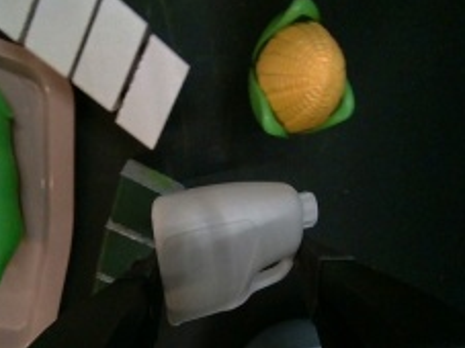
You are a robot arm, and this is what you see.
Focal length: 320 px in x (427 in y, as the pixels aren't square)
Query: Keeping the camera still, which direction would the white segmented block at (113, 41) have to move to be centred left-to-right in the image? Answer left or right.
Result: Right
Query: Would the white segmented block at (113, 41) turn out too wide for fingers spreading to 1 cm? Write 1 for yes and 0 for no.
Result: 1
